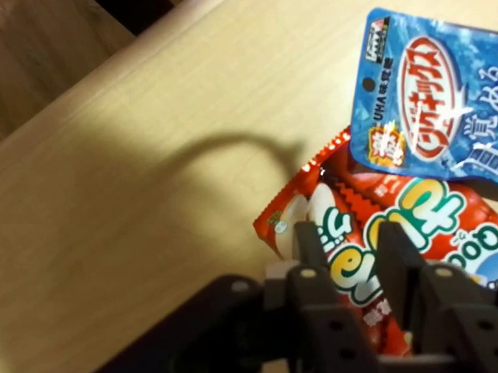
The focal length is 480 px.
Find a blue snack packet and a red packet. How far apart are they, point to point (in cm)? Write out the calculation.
Blue snack packet: at (471, 95), depth: about 24.0 cm
Red packet: at (350, 197), depth: about 25.0 cm
Offset in the image plane: about 7.8 cm
Depth offset = 25.0 - 24.0 = 1.0 cm
Straight-line distance = sqrt(offset in the image plane^2 + depth offset^2) = sqrt(7.8^2 + 1.0^2) = 7.9 cm
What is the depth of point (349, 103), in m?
0.275
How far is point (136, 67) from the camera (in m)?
0.307
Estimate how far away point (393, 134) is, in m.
0.246
